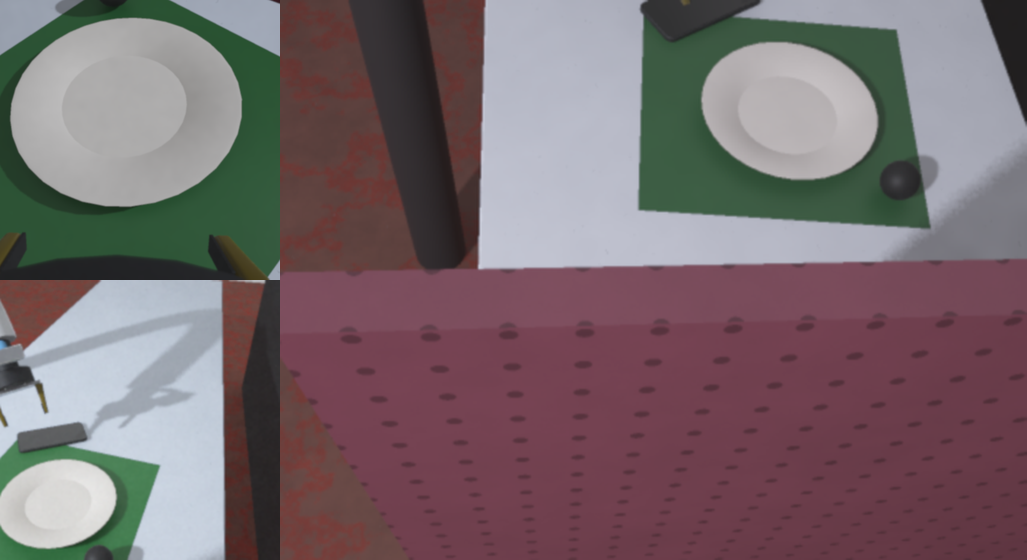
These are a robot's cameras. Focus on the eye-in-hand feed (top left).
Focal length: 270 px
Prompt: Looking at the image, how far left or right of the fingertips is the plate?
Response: 0.007 meters to the right

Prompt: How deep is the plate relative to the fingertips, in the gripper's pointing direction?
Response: 0.150 meters

